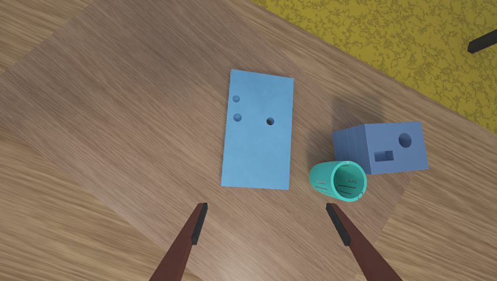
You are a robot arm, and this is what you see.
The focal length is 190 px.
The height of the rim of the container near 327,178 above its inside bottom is 5.3 cm.
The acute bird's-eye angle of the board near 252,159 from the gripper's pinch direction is 86 degrees.
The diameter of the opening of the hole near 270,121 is 1.2 cm.
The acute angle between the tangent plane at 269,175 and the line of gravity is 90 degrees.
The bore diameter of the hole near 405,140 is 1.9 cm.
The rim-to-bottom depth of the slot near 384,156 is 1.1 cm.
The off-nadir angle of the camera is 12 degrees.
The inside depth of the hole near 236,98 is 0.5 cm.
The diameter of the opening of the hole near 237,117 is 1.2 cm.
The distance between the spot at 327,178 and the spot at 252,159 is 9.7 cm.
